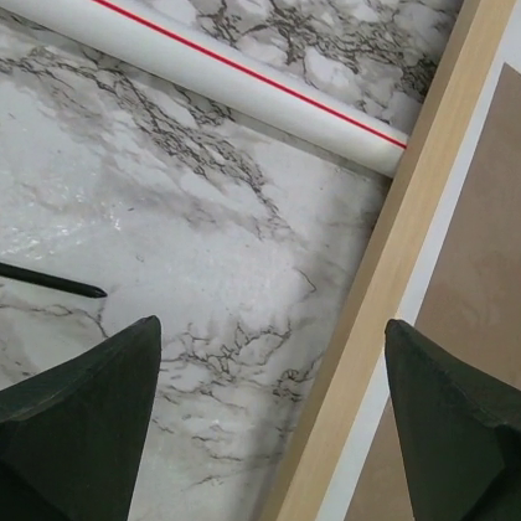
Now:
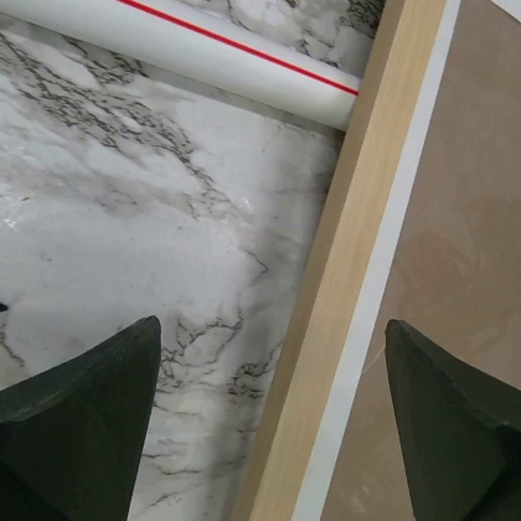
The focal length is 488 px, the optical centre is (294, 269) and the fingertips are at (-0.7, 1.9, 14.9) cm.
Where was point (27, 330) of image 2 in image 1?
[119, 315]
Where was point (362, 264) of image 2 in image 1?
[398, 294]
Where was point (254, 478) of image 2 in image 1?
[287, 474]
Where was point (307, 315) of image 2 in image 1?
[346, 334]
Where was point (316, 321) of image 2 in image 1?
[354, 341]
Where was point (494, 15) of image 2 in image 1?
out of view
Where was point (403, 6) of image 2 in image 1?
[450, 78]
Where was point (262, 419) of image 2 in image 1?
[299, 422]
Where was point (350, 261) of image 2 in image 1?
[388, 289]
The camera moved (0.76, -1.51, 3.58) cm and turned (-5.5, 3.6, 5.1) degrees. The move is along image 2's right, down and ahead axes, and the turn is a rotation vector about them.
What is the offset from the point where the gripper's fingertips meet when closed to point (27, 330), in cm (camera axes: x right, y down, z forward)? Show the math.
Match in image 1: (119, 315)
Lens distortion: small
With the camera's turn undone = (119, 315) rotated by (5.5, -3.6, -5.1) degrees = (88, 286)
Disparity in x = 88 - 27 = 61 px
Pixels from centre = 88 - 294 = -206 px
Depth = (focal length * move right - pixels from centre * move ahead) / disparity = (488 * 0.76 - (-206) * 3.58) / 61 = (370.88 - (-737.48)) / 61 = 1108.36 / 61 = 18.2 cm
Right of the camera = (x - centre x) * depth / focal length = (27 - 294) * 18.2 / 488 = -10.0 cm
Down from the camera = (y - centre y) * depth / focal length = (330 - 269) * 18.2 / 488 = 2.3 cm
From the fingertips = (right, down, depth) - fingertips = (-10.0, 2.3, 18.2) - (-0.7, 1.9, 14.9) = (-9.3, 0.4, 3.3) cm
Between the fingers? no
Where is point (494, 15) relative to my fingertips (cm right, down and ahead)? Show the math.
Match in image 1: out of view, so can't triangulate
Depth: about 24.7 cm
Right of the camera: about 10.3 cm
Down from the camera: about -13.0 cm
From the fingertips = (right, down, depth) - fingertips = (10.3, -13.0, 24.7) - (-0.7, 1.9, 14.9) = (11.0, -14.9, 9.8) cm
Between the fingers? no
